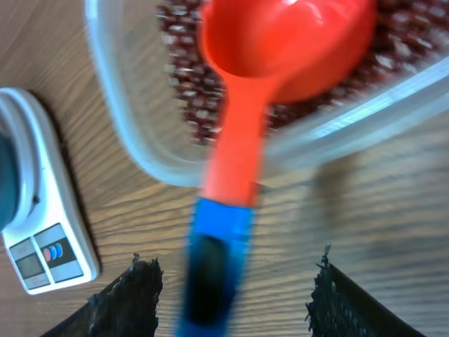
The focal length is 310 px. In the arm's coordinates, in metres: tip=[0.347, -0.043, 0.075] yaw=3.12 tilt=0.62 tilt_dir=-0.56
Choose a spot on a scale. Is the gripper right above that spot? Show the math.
Scale: at (49, 246)
Spot straight below the gripper: (240, 278)
Gap right in the image ≈ -0.271 m
Gap up in the image ≈ -0.072 m, ignoring height (the point only appears above the landing spot because of the viewpoint)
Image right, in the arm's axes = (cos(yaw), sin(yaw)) = (cos(3.12), sin(3.12)) = (-1.000, 0.022)
Image up, in the arm's axes = (-sin(yaw), cos(yaw)) = (-0.022, -1.000)
Move = gap right × image right + gap up × image up = -0.271 × (-1.000, 0.022) + (-0.072) × (-0.022, -1.000) = (0.273, 0.066) m
Target = tip + move = (0.347, -0.043) + (0.273, 0.066) = (0.620, 0.023) m
Length of the move = √(0.273² + 0.066²) = 0.281 m
Lined up (within 0.02 m)? 0.281 ≥ 0.02, so no
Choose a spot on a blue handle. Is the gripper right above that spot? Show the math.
Blue handle: at (221, 226)
Spot straight below the gripper: (240, 278)
Gap right in the image ≈ -0.001 m
Gap up in the image ≈ 0.019 m
Image right, in the arm's axes = (cos(yaw), sin(yaw)) = (cos(3.12), sin(3.12)) = (-1.000, 0.022)
Image up, in the arm's axes = (-sin(yaw), cos(yaw)) = (-0.022, -1.000)
Move = gap right × image right + gap up × image up = -0.001 × (-1.000, 0.022) + 0.019 × (-0.022, -1.000) = (0.001, -0.019) m
Target = tip + move = (0.347, -0.043) + (0.001, -0.019) = (0.348, -0.062) m
Length of the move = √(0.001² + (-0.019)²) = 0.019 m
Lined up (within 0.02 m)? 0.019 < 0.02, so yes
